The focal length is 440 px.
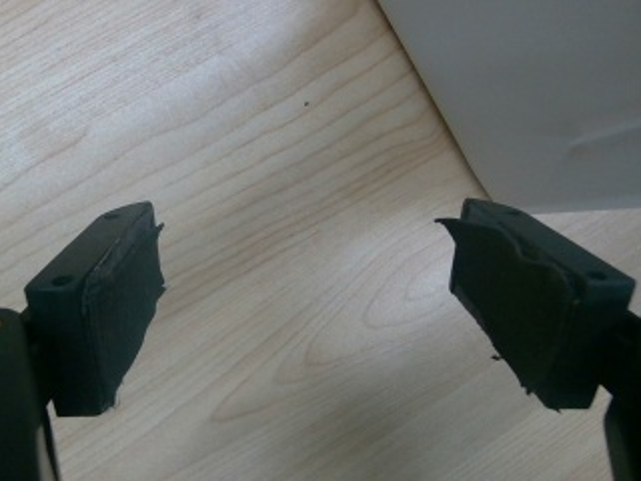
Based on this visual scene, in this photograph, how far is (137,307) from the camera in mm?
90

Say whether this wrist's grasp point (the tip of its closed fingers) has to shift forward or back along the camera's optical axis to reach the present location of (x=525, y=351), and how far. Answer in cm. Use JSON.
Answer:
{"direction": "back", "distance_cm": 2.1}

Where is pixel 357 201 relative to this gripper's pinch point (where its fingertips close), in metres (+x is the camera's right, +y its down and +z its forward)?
(0.021, -0.012, 0.084)

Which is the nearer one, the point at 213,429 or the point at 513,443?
the point at 213,429

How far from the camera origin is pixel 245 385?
7.20 inches

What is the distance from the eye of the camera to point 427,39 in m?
0.171

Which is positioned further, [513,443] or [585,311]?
[513,443]

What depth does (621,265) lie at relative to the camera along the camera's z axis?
215mm

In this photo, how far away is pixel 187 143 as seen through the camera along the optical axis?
178mm

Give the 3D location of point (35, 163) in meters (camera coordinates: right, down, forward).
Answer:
(-0.117, -0.032, 0.167)

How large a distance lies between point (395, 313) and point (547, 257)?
0.116 meters

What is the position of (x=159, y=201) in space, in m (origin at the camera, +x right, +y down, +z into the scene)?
(-0.067, -0.016, 0.176)

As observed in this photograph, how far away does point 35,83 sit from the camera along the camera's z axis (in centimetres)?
16.7

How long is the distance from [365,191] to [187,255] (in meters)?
0.081

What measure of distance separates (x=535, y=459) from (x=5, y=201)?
0.258m

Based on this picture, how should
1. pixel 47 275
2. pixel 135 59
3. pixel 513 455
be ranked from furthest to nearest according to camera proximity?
pixel 513 455 → pixel 135 59 → pixel 47 275

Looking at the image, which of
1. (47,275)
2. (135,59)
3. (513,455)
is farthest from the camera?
(513,455)

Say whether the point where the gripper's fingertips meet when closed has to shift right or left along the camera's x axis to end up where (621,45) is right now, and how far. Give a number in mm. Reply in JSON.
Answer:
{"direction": "right", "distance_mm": 77}

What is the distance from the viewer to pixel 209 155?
0.590ft

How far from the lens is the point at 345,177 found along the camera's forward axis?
0.626 ft

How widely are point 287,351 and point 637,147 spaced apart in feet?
0.450

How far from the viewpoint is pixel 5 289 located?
16.4cm

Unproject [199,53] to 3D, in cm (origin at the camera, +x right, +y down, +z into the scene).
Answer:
(-5.1, -7.9, 17.9)

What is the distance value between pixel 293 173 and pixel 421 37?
2.88 inches

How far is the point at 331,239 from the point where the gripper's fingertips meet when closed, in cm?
8.3

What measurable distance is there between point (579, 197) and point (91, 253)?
148 mm

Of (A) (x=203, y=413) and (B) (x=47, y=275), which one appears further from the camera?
(A) (x=203, y=413)
